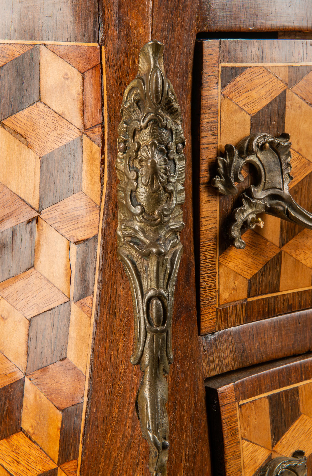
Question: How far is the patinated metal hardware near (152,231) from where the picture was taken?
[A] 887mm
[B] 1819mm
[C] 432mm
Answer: [C] 432mm

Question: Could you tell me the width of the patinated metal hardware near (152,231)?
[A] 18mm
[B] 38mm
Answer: [B] 38mm

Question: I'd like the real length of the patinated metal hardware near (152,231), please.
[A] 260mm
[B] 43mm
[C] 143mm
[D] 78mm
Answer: [A] 260mm

